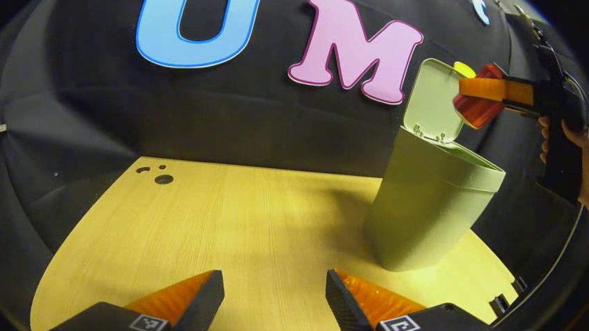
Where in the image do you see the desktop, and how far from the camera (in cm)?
x=217, y=226, 43.5 centimetres
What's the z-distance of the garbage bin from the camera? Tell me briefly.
The depth at the garbage bin is 31.8 centimetres.
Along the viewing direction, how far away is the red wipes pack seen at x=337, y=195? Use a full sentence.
No red wipes pack in view, so I can't say.
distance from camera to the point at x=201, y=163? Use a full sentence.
Looking through the camera, the point at x=201, y=163 is about 67.5 centimetres away.
